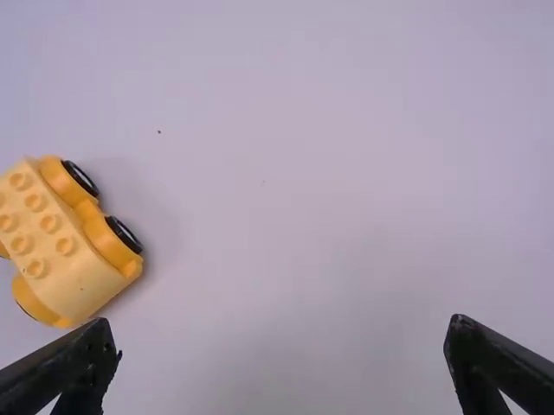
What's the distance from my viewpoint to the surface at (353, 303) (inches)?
about 7.6 in
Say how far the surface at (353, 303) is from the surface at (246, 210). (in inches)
about 3.3 in
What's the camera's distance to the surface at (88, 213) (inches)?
about 7.4 in
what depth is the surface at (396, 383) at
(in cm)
about 17.9 cm
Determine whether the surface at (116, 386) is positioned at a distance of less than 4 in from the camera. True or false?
false
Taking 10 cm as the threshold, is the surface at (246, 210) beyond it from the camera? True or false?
true
